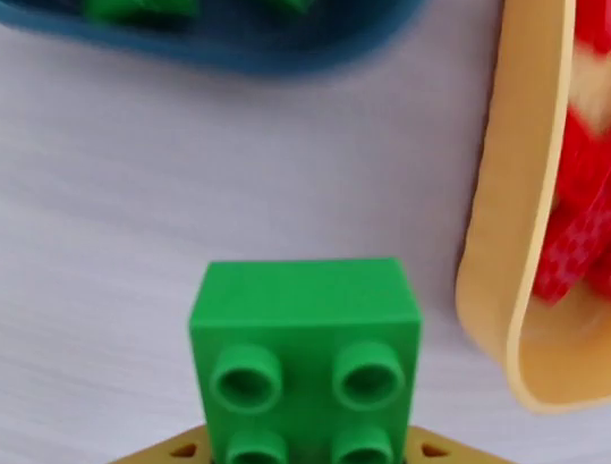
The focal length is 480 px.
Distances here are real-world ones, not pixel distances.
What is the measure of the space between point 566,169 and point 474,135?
2.00 inches

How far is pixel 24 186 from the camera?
170mm

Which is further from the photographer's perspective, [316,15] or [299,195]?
[299,195]

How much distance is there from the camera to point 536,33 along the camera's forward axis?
0.555ft

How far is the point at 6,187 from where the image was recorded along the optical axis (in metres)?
0.168

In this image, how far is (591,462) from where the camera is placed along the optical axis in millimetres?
314

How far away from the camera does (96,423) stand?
19.7cm

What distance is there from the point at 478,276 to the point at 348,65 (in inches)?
4.59

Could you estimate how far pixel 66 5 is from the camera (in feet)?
0.516

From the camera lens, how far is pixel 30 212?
17.3 centimetres

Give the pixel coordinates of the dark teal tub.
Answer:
[201, 44]

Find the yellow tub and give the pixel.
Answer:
(497, 175)

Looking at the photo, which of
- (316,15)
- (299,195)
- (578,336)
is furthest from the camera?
(578,336)

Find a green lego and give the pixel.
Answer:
[306, 367]

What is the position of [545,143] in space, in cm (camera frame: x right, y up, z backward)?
(8.9, 3.2, -15.8)

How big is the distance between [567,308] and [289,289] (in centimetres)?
25.0

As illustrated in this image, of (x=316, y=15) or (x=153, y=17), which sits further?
(x=316, y=15)

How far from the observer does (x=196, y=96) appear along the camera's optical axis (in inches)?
7.18

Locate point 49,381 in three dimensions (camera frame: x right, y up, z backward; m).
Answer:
(-0.118, -0.069, -0.188)

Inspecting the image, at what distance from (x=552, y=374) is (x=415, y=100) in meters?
0.158
